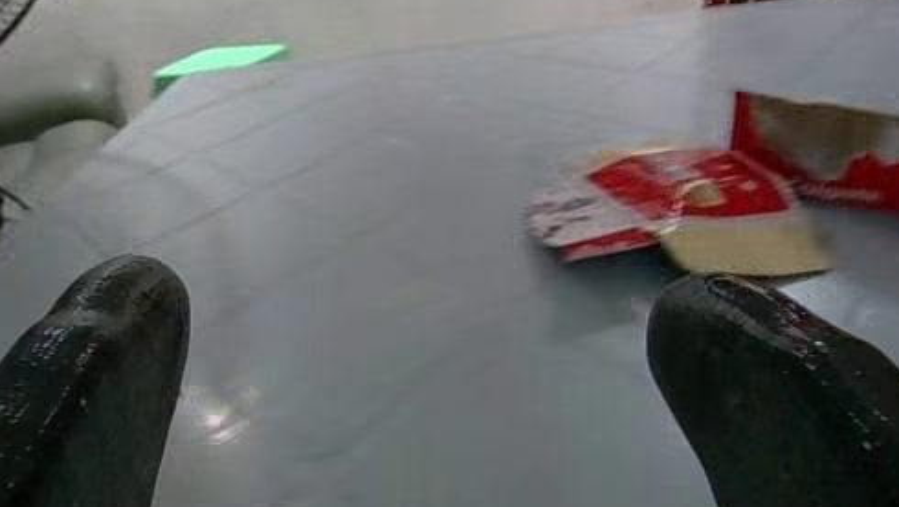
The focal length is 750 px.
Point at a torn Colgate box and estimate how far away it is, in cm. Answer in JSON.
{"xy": [720, 212], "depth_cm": 33.3}
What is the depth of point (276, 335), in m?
0.321
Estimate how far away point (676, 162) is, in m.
0.380
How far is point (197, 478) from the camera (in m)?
0.247
